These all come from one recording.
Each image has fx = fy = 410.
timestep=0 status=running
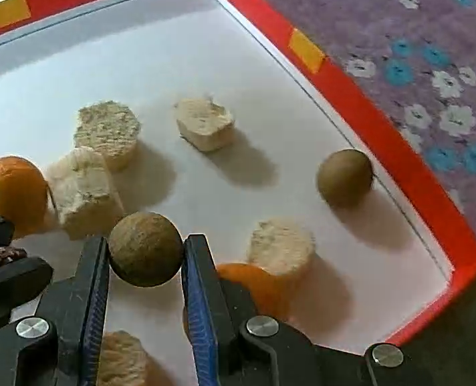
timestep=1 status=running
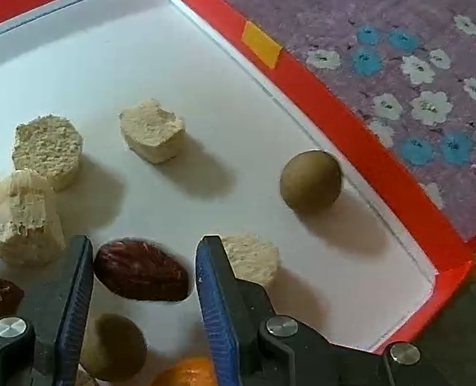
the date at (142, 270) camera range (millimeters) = 116
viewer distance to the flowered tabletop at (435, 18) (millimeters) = 255
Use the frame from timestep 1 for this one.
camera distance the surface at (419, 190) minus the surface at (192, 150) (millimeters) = -30
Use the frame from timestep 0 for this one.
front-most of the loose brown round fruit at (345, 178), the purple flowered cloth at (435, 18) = loose brown round fruit
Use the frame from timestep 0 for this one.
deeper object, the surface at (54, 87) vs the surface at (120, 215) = surface at (54, 87)
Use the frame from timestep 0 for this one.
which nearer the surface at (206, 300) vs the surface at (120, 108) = surface at (206, 300)
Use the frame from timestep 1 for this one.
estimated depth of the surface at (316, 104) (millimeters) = 173
